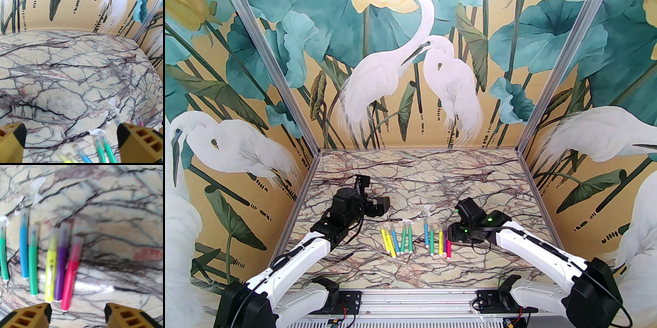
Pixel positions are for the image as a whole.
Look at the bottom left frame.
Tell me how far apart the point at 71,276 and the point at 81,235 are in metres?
0.065

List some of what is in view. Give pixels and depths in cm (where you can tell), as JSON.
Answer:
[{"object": "pink pen", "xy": [70, 276], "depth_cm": 15.8}, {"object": "clear pen caps", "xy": [24, 216]}]

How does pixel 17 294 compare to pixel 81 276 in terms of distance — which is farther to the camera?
pixel 17 294

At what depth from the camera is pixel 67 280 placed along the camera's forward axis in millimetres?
160

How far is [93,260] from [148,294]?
12.3 cm

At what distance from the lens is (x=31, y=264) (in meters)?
0.166

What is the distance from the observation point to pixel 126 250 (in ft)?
0.494

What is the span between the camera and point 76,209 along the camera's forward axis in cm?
15.9

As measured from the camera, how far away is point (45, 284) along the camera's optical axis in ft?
0.554

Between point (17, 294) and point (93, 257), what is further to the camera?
point (17, 294)

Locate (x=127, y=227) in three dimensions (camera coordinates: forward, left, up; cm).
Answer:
(14.8, -7.0, 2.8)

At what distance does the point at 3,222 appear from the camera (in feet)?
0.617

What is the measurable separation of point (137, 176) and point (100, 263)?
168 mm

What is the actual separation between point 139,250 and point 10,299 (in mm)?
311

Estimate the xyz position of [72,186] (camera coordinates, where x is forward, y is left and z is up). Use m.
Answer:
(0.157, 0.014, 0.099)

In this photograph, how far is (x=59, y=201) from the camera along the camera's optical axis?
0.533ft

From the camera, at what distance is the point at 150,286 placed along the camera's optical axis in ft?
0.479
